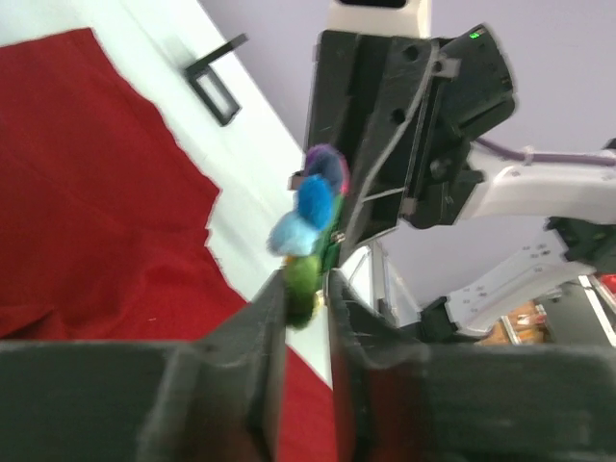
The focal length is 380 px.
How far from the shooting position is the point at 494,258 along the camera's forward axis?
0.898 metres

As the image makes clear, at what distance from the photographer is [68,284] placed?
0.220 m

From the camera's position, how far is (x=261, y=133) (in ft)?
1.895

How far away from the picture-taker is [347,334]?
0.084 m

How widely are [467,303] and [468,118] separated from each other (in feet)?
1.166

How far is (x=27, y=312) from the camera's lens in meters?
0.180

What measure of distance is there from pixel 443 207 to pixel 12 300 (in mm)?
294

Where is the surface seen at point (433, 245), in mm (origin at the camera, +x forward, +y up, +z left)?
(896, -29, -292)

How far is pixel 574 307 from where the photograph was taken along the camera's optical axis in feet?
3.591

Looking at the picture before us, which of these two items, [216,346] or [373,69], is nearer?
[216,346]

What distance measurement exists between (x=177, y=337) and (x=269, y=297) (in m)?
0.194

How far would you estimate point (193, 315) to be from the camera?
29.8 cm

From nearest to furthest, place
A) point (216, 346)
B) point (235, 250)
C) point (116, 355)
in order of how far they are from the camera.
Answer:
point (116, 355) < point (216, 346) < point (235, 250)

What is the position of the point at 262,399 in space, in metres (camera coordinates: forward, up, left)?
(0.060, -0.027, 0.008)

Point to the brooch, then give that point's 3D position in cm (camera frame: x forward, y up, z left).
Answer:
(312, 207), at (12.3, 0.9, 0.0)

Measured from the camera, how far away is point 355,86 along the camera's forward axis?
0.632 feet

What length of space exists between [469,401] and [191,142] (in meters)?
0.413

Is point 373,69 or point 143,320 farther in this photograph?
point 143,320
